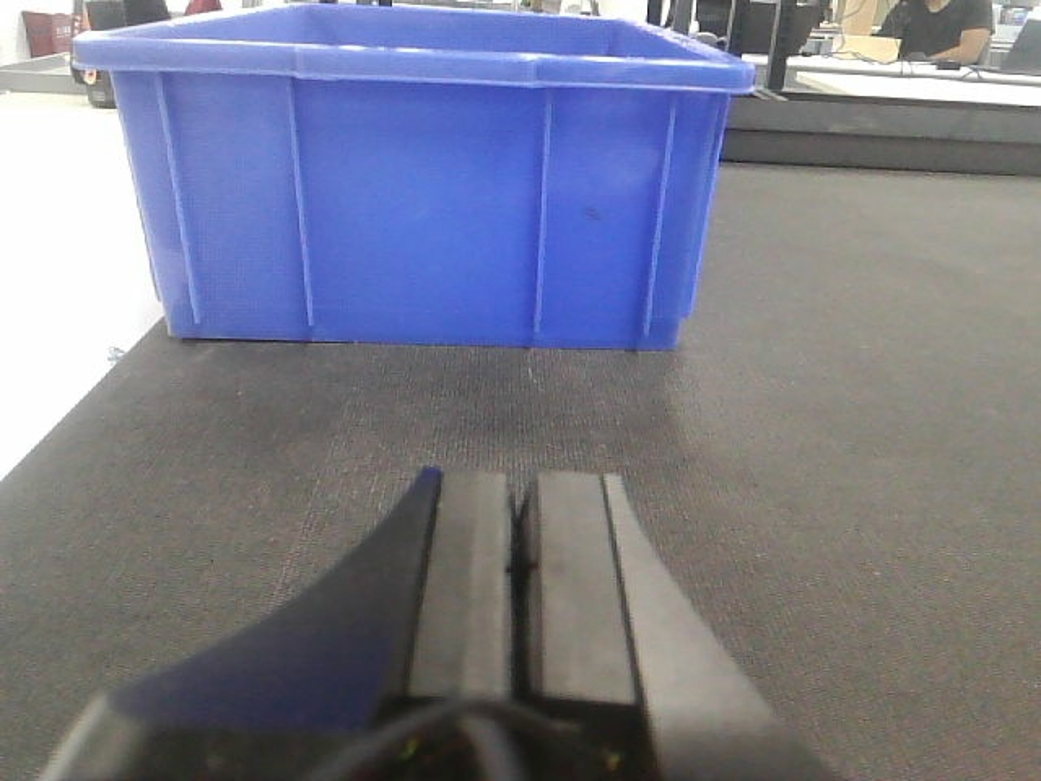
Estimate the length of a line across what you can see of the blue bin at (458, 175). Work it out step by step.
Real size: about 31.7 cm
Edge pixels: (132, 168), (713, 182)
Apparent size = sqrt((713 - 132)^2 + (182 - 168)^2) = 581 px
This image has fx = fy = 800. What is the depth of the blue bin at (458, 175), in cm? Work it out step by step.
Distance = focal length * real size / apparent size = 800 * 31.7 / 581 = 43.6 cm
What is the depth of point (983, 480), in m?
0.384
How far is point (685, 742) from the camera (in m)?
0.064
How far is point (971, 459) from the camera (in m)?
0.402
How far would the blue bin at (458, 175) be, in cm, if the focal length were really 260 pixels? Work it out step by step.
Distance = focal length * real size / apparent size = 260 * 31.7 / 581 = 14.2 cm
